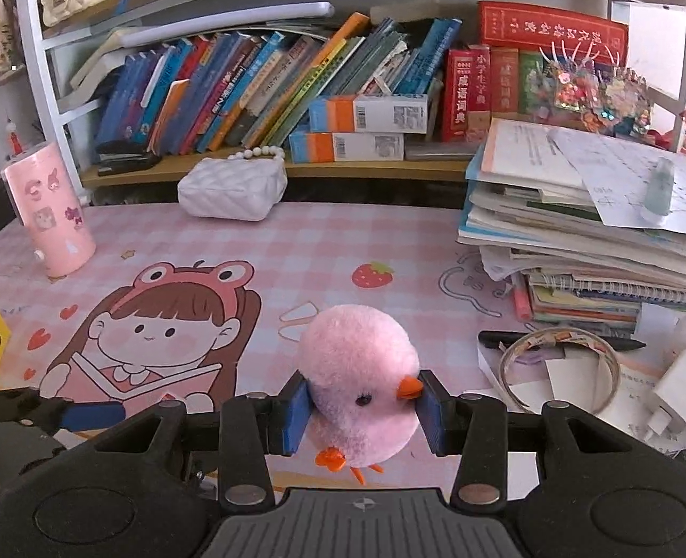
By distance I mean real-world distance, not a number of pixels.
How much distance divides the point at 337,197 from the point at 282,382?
29.1cm

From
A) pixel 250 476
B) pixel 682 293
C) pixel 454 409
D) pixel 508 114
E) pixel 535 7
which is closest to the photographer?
pixel 250 476

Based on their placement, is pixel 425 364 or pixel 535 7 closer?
pixel 425 364

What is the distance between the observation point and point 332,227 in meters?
0.437

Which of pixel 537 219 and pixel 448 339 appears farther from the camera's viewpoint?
pixel 448 339

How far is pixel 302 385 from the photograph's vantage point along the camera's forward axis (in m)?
0.122

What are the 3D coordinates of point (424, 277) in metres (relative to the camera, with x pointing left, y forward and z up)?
(-0.073, 0.355, 0.001)

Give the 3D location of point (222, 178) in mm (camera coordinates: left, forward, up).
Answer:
(142, 442, 117)

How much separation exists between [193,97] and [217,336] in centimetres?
40.1

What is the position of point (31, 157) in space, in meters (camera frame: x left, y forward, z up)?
(0.352, 0.329, 0.137)

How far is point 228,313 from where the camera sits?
13.29 inches

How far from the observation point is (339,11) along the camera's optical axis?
476 millimetres

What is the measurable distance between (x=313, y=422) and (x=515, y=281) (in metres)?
0.255

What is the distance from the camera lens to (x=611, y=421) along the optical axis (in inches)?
7.78

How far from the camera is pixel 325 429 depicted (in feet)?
0.421

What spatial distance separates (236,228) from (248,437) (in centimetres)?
40.2

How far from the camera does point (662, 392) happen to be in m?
0.184

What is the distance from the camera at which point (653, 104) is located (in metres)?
0.355

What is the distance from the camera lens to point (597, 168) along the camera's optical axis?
0.244m

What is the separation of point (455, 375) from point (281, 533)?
236 millimetres

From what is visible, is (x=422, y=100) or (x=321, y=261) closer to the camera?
(x=321, y=261)

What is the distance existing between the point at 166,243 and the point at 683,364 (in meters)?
0.518

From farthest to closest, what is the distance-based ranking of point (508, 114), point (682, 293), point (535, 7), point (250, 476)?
point (508, 114) > point (535, 7) > point (682, 293) > point (250, 476)
